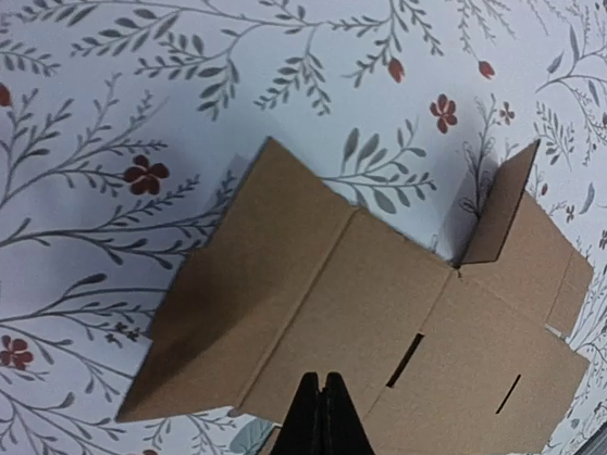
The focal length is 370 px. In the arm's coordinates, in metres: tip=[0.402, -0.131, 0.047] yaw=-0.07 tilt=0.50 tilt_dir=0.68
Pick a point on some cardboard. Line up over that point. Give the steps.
Cardboard: pixel (304, 285)
Going straight down, the gripper lands at: (275, 322)
Error right in the picture ≈ 0.012 m
Error up in the picture ≈ 0.015 m
Picture right, in the arm's axes = (cos(yaw), sin(yaw)) = (cos(-0.07), sin(-0.07)) = (0.998, -0.070)
Picture up, in the arm's axes = (-sin(yaw), cos(yaw)) = (0.070, 0.998)
Move = error right × picture right + error up × picture up = 0.012 × (0.998, -0.070) + 0.015 × (0.070, 0.998) = (0.013, 0.014) m
New position = tip + move = (0.402, -0.131) + (0.013, 0.014) = (0.415, -0.117) m
Length of the move = √(0.013² + 0.014²) = 0.019 m
Lined up already (within 0.02 m)? 0.019 < 0.02, so yes
